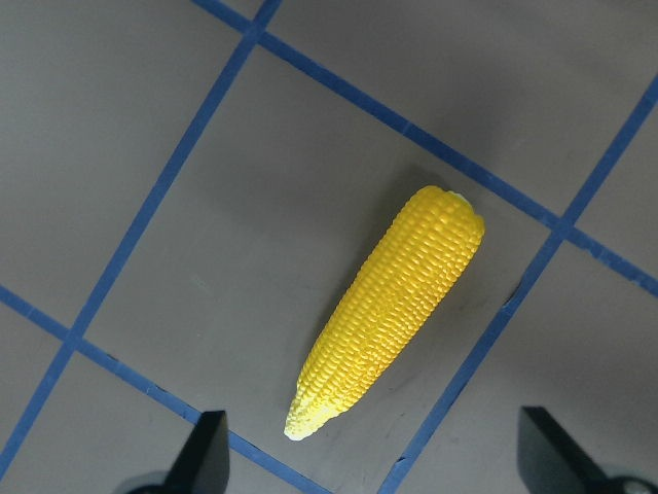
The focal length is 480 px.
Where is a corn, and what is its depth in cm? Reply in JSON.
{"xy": [430, 242], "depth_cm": 26.8}
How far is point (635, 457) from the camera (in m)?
0.317
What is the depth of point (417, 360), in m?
0.318
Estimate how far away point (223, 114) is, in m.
0.311
